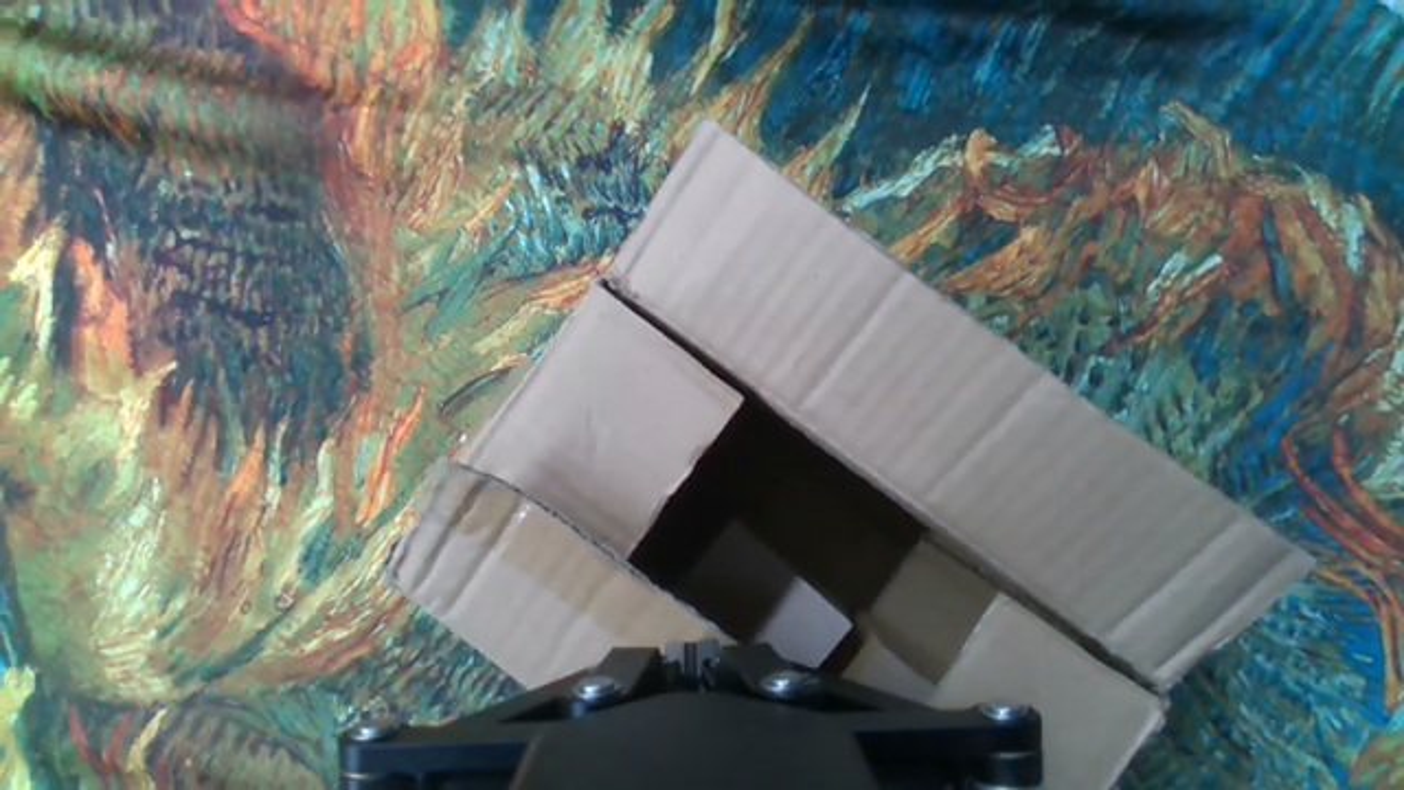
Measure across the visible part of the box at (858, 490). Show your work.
Real size ≈ 20.3 cm
Edges: (589, 294), (1162, 711)
Size in pixels = √((1162 − 589)² + (711 − 294)²) = 709 px
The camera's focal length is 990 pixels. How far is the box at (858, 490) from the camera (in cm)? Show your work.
Depth = focal length × real size / size in pixels = 990 × 20.3 / 709 = 28.3 cm
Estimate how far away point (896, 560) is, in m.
0.422
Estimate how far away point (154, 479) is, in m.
0.435
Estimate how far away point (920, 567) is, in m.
0.422
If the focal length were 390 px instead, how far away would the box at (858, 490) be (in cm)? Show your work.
Depth = focal length × real size / size in pixels = 390 × 20.3 / 709 = 11.2 cm
